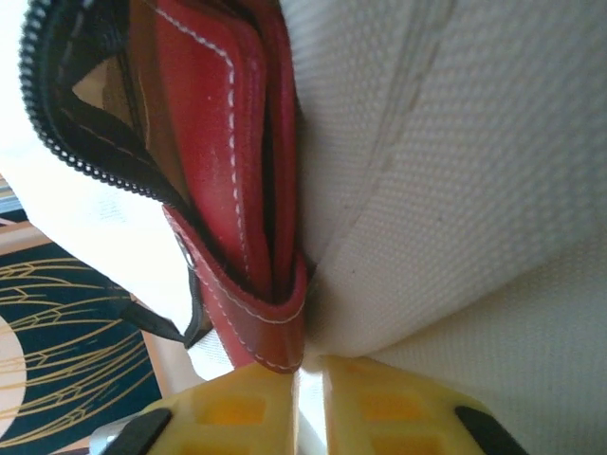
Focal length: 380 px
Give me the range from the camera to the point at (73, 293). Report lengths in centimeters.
about 60.2 centimeters
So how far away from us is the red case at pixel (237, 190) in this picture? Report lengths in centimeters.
about 7.0 centimeters
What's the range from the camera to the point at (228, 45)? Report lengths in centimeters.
about 6.0 centimeters
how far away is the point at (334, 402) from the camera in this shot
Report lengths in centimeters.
about 6.5 centimeters
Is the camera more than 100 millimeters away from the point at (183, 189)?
nope
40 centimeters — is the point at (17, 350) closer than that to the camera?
nope
